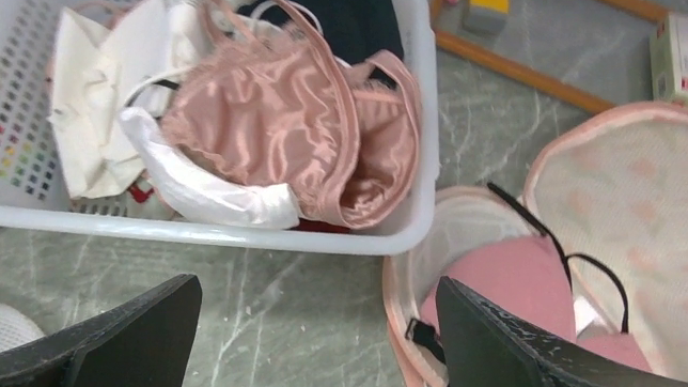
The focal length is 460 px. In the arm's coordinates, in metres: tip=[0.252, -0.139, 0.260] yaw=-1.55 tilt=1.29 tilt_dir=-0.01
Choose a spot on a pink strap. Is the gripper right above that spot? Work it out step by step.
Pink strap: pixel (415, 382)
Where the gripper would land: (298, 370)
Error right in the picture ≈ 0.097 m
Error up in the picture ≈ -0.008 m
Picture right, in the arm's axes = (cos(yaw), sin(yaw)) = (cos(-1.55), sin(-1.55)) = (0.021, -1.000)
Picture up, in the arm's axes = (-sin(yaw), cos(yaw)) = (1.000, 0.021)
Move = error right × picture right + error up × picture up = 0.097 × (0.021, -1.000) + (-0.008) × (1.000, 0.021) = (-0.006, -0.097) m
New position = tip + move = (0.252, -0.139) + (-0.006, -0.097) = (0.246, -0.236) m
Distance to move = √((-0.006)² + (-0.097)²) = 0.097 m
Lined up (within 0.02 m)? 0.097 ≥ 0.02, so no
